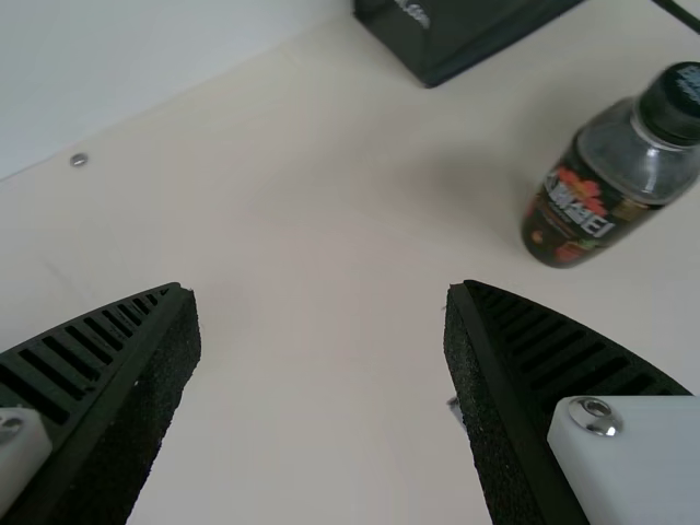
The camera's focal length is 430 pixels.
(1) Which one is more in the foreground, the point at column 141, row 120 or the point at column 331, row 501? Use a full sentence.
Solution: Between the point at column 141, row 120 and the point at column 331, row 501, the one that comes first in depth is the point at column 331, row 501.
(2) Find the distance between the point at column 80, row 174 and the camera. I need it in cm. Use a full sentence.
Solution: The distance between the lens and the point at column 80, row 174 is 38.2 cm.
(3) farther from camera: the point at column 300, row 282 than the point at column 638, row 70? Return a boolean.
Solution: false
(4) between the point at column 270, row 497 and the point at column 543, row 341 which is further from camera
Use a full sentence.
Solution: Of the point at column 270, row 497 and the point at column 543, row 341, the more remote from the camera is the point at column 270, row 497.
